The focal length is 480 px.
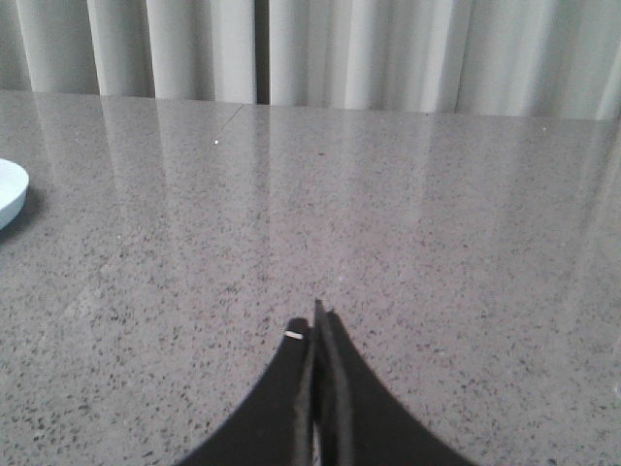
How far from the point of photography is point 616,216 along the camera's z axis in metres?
0.396

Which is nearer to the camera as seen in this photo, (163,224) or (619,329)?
(619,329)

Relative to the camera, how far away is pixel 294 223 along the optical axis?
1.189 ft

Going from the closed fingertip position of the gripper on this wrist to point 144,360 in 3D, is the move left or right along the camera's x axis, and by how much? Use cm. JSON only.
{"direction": "left", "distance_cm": 8.0}

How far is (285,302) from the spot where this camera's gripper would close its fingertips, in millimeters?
157

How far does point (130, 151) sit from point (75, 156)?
5.2 cm

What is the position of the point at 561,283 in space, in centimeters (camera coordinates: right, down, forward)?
(15.8, 3.9, 30.0)

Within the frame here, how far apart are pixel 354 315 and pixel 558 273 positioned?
0.476 feet

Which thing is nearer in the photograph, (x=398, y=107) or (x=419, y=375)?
(x=419, y=375)

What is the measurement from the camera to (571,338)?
9.94 inches

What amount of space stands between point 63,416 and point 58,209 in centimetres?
21.7

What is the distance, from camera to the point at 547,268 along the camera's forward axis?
31.7cm

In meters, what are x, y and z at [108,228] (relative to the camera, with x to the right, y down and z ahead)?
(-0.143, 0.005, 0.344)

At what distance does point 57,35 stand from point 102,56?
0.244ft

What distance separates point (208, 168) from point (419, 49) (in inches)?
15.23

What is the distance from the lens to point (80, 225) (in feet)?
1.139

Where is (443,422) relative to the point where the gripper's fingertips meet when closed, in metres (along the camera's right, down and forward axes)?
(0.054, 0.052, 0.084)

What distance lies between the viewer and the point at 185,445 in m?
0.187

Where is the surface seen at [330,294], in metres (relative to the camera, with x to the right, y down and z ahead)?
(0.013, 0.043, 0.280)

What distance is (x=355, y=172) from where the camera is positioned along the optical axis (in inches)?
18.41

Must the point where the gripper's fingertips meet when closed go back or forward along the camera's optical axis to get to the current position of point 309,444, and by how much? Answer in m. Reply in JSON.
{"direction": "back", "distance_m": 0.049}

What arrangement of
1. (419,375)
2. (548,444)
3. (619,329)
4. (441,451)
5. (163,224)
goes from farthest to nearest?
(163,224) → (619,329) → (419,375) → (548,444) → (441,451)

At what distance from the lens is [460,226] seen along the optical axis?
1.206ft

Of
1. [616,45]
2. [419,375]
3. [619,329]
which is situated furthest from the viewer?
[616,45]

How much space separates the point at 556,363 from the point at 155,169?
36.7 centimetres

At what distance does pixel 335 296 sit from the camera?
0.278 m

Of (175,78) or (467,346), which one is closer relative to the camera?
(467,346)
